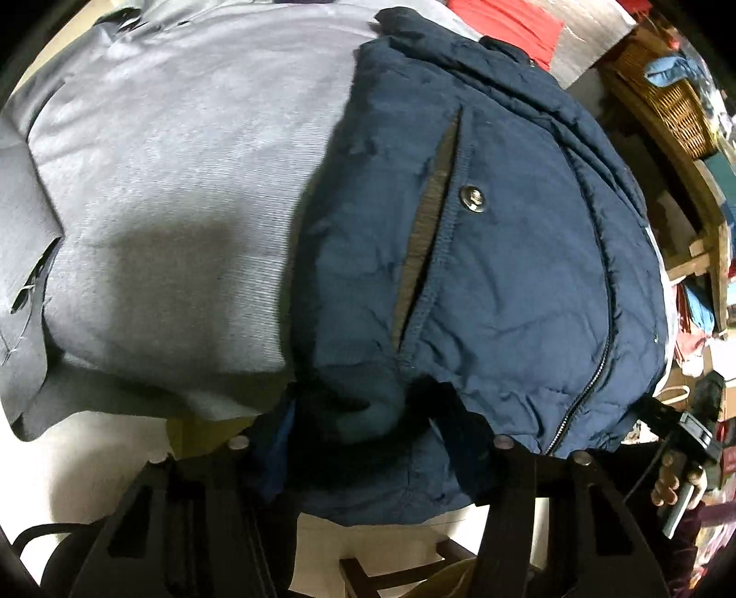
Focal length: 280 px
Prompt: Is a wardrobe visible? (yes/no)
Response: No

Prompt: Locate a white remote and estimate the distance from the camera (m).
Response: I'd need a view that shows the white remote, and this one doesn't.

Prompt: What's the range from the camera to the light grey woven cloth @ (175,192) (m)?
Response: 0.105 m

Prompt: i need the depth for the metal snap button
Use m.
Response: 0.127 m

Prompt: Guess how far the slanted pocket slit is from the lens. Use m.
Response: 0.120 m

